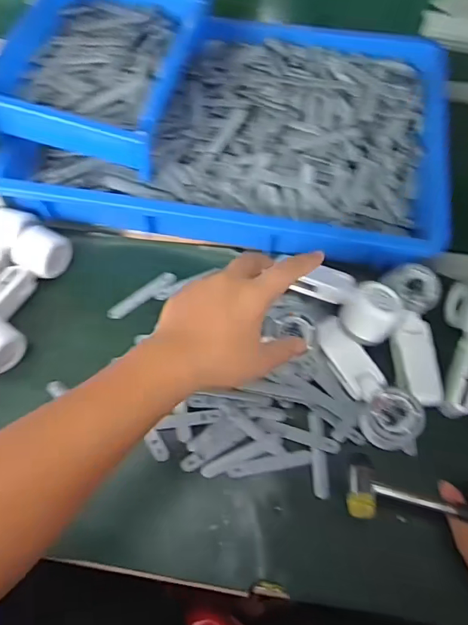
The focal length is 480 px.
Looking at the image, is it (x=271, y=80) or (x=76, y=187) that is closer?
(x=76, y=187)

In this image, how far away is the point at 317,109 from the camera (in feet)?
2.26

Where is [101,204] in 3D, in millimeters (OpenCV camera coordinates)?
(-173, -141, 624)

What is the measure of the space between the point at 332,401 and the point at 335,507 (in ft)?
0.39

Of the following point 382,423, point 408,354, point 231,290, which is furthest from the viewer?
point 408,354

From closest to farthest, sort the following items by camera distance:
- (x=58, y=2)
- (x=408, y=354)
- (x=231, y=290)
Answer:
(x=231, y=290)
(x=408, y=354)
(x=58, y=2)

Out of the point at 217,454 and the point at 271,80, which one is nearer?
the point at 217,454

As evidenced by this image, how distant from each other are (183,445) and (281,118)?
1.520ft

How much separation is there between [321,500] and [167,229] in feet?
1.25

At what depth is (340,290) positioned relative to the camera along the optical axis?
572 mm

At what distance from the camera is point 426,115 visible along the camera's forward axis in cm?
69.3

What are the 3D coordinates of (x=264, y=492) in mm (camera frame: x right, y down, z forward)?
(34, 199, 526)

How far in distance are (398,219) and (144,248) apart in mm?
335

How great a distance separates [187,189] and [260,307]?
285mm

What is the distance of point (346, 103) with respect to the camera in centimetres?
68.7

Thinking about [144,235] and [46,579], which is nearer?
[46,579]

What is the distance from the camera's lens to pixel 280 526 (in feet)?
1.69

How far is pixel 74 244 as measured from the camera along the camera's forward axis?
2.149ft

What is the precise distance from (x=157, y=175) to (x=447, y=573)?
57.1 cm

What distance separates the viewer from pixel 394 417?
524 millimetres

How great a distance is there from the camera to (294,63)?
2.391 ft

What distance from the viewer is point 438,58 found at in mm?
713

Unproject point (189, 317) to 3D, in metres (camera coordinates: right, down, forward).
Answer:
(-0.035, 0.004, 0.378)
